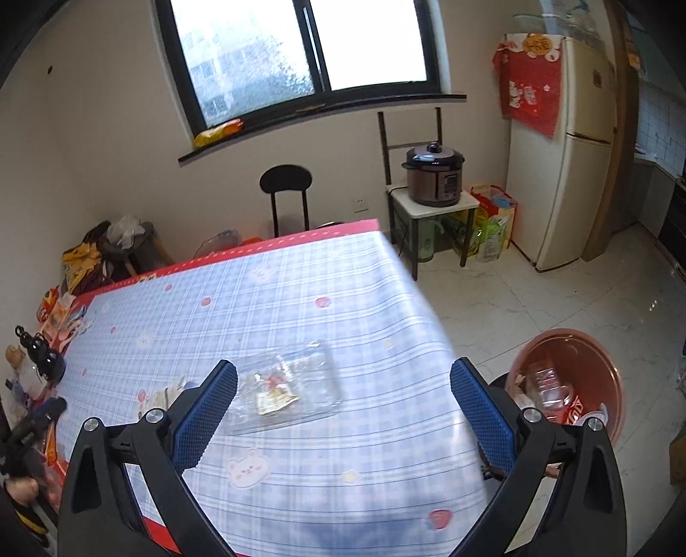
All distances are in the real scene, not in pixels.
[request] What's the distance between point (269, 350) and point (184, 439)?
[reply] roughly 13.7 inches
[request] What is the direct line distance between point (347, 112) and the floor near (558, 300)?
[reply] Just about 59.2 inches.
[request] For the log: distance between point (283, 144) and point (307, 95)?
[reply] Around 12.0 inches, point to point.
